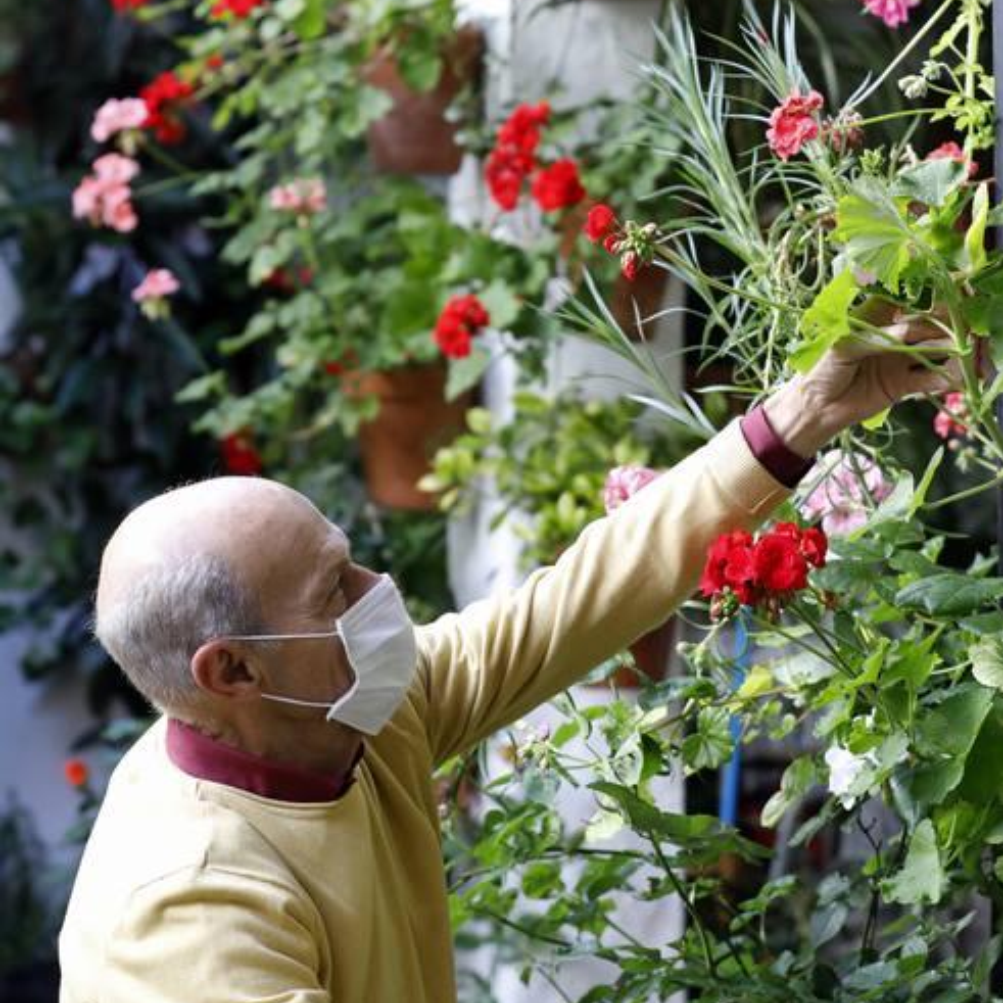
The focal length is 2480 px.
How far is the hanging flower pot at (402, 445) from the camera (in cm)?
408.6
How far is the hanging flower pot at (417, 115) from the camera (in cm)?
390.0
